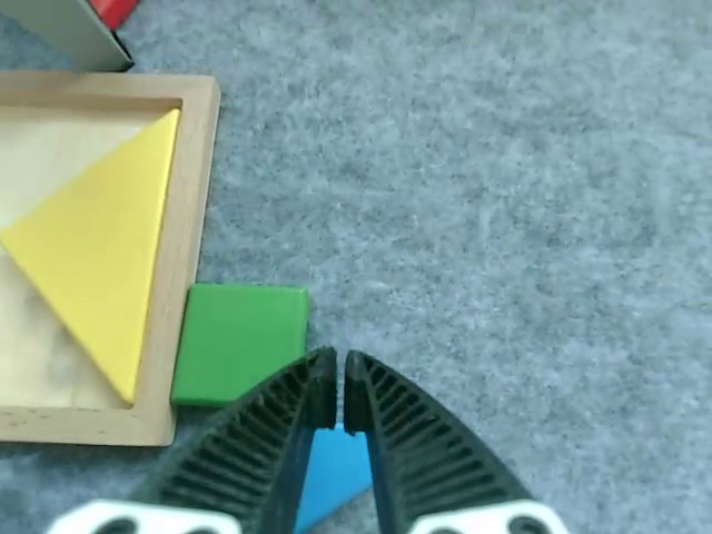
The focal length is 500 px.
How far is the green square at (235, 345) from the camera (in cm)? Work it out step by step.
True size ≈ 3.6 cm
Endpoints: (181, 343), (305, 349)
Apparent size = √((305 - 181)² + (349 - 343)²) = 124 px
Depth = focal length · true size / apparent size = 500 · 3.6 / 124 = 14.5 cm
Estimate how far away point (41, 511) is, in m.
0.139
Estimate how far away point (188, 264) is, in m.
0.155
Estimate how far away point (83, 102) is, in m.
0.171
